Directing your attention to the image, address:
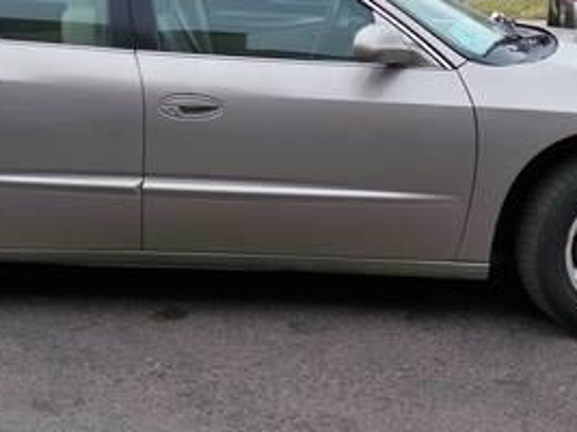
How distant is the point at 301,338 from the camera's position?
546 cm

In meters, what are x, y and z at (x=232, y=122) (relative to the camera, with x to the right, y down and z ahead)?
(-0.21, -0.35, 5.33)

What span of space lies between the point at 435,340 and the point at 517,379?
46 centimetres

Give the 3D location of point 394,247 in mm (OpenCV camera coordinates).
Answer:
(393, 115, 5442)

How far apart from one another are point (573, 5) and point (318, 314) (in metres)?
4.53

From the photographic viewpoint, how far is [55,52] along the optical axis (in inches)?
213

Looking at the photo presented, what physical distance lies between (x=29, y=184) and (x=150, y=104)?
0.55 meters

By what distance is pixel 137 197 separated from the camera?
5.40 metres

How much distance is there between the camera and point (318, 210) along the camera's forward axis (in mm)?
5376

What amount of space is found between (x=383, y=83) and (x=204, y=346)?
1.17 m

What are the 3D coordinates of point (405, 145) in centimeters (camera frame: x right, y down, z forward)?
(43, -26, 533)

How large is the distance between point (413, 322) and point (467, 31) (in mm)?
1185

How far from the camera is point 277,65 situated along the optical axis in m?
5.38

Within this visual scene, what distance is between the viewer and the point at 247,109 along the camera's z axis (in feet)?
17.5

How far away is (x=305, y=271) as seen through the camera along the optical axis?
552 centimetres

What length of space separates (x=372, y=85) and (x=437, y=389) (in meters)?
1.15

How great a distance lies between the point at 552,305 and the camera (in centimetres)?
546

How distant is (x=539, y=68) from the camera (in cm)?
551
